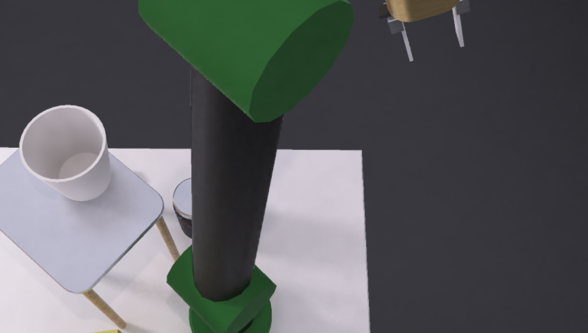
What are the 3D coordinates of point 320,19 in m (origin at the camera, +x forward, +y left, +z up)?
(0.378, -0.014, 0.080)

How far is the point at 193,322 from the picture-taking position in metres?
0.95

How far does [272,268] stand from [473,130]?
1.16 m

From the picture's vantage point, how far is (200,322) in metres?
0.95

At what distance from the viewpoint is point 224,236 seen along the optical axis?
61.7 cm

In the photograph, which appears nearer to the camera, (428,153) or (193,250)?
(193,250)

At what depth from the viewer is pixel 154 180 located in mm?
1077

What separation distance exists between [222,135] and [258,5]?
0.416 feet

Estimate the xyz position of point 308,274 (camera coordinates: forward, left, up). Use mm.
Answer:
(1022, -21, -159)

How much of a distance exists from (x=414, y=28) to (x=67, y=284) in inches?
64.01

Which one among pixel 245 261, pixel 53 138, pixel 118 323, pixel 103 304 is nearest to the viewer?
pixel 245 261

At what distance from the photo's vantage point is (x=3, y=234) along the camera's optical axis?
3.400 ft

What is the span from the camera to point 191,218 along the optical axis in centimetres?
95.1

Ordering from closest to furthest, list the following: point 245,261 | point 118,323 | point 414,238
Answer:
point 245,261 → point 118,323 → point 414,238

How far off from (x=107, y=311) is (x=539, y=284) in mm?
1302

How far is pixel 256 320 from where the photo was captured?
0.96 metres

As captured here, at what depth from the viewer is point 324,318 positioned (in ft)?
3.27

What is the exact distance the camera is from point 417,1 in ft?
2.26

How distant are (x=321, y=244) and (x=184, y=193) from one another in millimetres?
226

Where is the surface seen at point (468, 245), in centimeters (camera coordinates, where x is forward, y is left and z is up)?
(186.6, -47.1, -21.4)

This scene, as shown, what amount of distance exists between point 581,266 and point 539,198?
0.697 ft

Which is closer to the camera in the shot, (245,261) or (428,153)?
(245,261)
